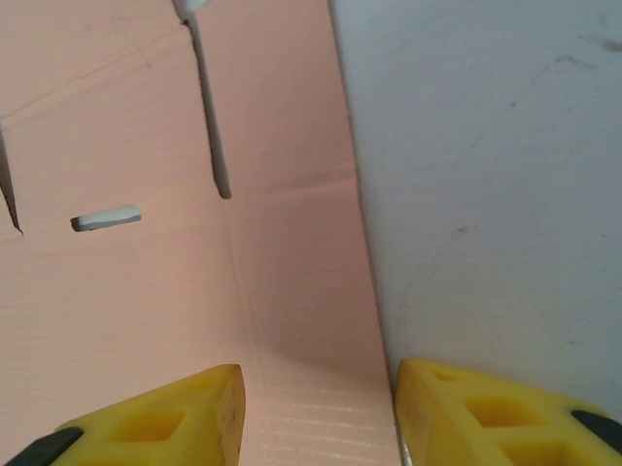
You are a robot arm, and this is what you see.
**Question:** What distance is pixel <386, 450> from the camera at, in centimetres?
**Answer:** 9.4 cm.

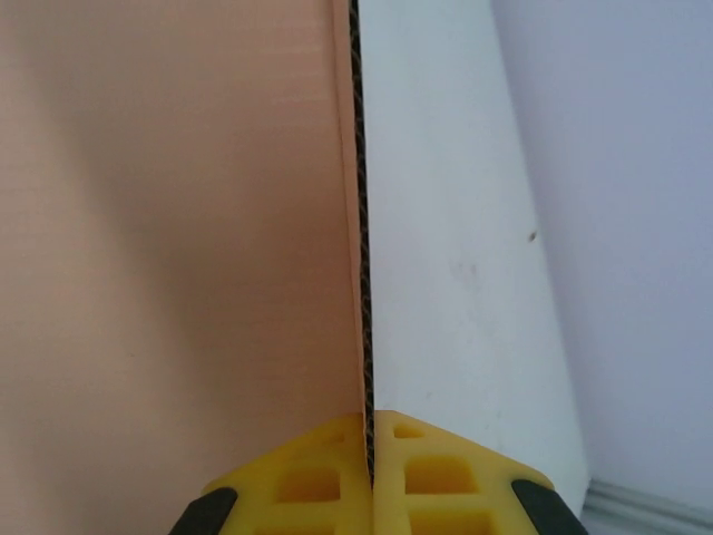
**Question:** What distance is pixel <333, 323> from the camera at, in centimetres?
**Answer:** 18.0 cm.

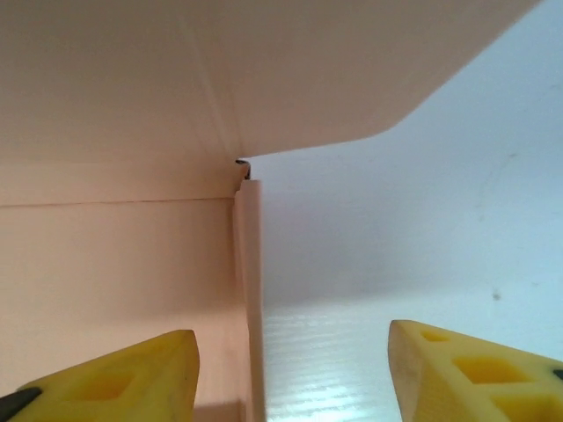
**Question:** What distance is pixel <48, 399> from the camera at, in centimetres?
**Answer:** 6.2 cm.

